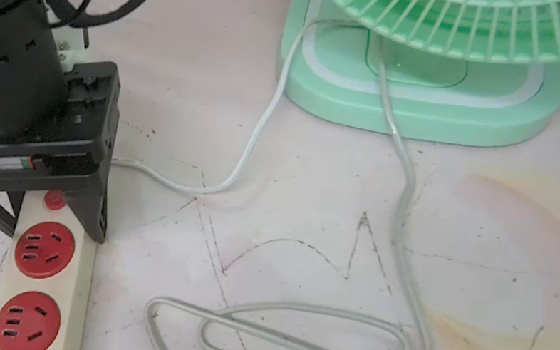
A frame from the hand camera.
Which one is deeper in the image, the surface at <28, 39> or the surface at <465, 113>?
the surface at <465, 113>
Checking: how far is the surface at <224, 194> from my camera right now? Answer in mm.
338 millimetres
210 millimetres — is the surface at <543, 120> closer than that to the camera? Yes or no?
no
